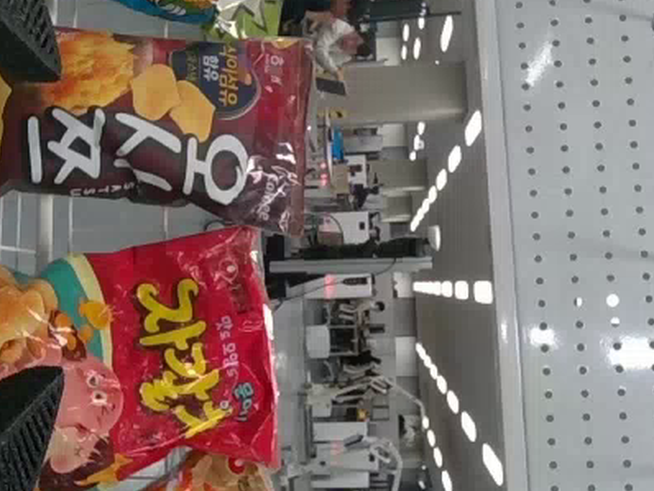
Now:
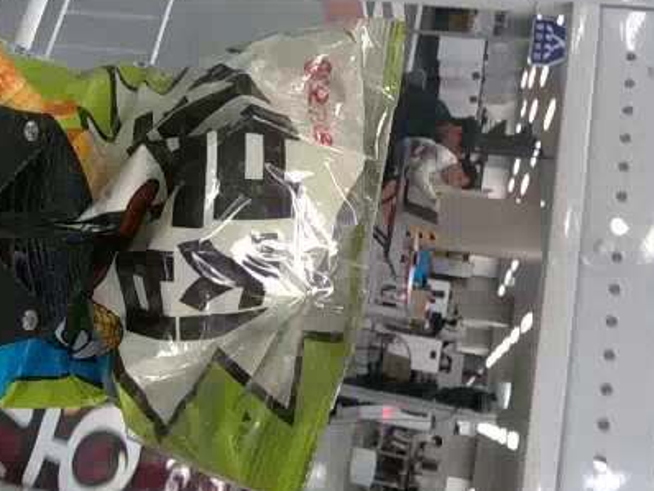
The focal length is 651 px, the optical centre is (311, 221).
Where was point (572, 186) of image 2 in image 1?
out of view
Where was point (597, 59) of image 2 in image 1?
out of view
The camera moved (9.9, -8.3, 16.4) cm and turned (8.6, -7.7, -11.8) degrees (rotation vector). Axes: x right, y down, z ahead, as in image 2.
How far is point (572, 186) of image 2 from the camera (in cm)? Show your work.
Same point in image 1: out of view, so can't triangulate
Depth by eye: about 32.6 cm
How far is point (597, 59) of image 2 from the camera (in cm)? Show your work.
Same point in image 1: out of view, so can't triangulate
Depth by eye: about 34.5 cm
